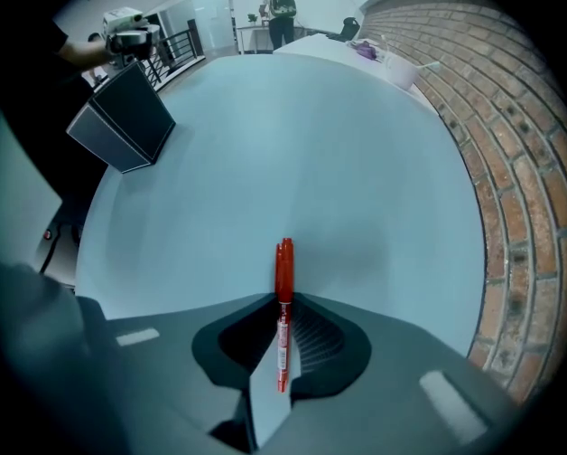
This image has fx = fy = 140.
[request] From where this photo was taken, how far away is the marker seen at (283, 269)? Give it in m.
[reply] 0.116 m or so.
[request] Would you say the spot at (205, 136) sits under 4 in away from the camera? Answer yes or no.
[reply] No
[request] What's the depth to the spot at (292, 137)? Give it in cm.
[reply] It's 14.1 cm away.
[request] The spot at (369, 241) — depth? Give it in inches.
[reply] It's roughly 4.4 in from the lens.
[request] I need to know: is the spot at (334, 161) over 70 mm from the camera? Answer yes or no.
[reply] Yes
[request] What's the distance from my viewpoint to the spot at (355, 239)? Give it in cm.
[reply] 11.3 cm.
